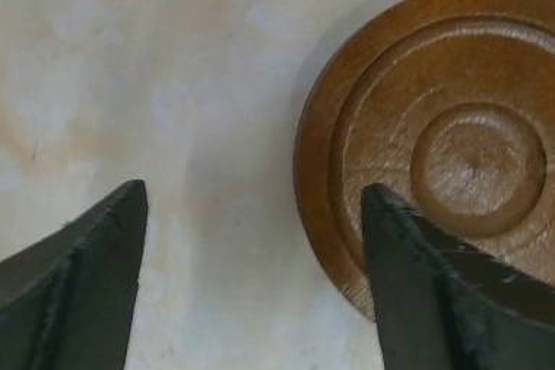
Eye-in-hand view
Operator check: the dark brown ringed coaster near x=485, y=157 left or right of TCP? I'm going with right.
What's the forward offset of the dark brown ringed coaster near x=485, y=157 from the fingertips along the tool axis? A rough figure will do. About 0.02 m along the axis.
